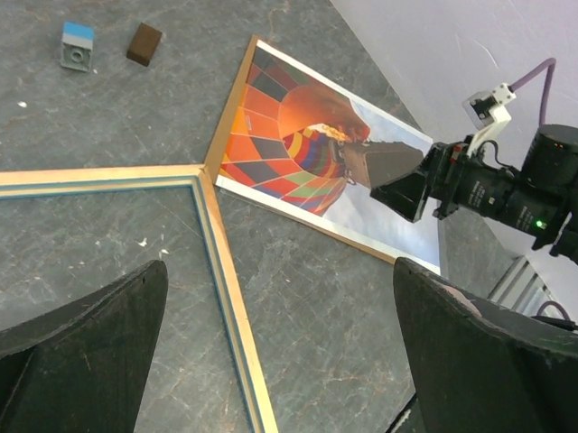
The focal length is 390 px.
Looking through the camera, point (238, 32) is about 64 centimetres away.
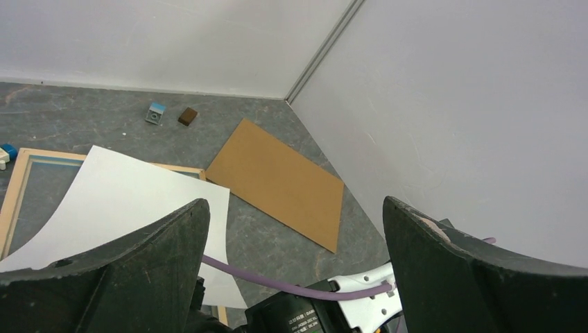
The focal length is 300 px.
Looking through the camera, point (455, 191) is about 85 centimetres away.
